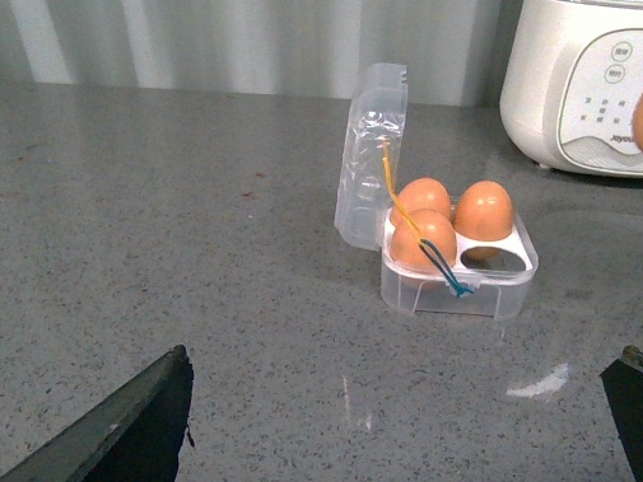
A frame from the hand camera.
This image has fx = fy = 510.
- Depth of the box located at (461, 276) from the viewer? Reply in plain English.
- Its depth is about 30.6 centimetres.
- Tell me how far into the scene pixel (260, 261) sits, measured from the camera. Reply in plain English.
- 37.8 centimetres from the camera.
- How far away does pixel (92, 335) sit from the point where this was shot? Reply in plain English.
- About 30.8 centimetres.
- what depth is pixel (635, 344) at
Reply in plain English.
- It's roughly 30.5 centimetres from the lens.
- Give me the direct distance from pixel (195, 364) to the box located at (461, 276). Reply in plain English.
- Around 16.4 centimetres, point to point.
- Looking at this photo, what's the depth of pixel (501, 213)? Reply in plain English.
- It's 34.1 centimetres away.
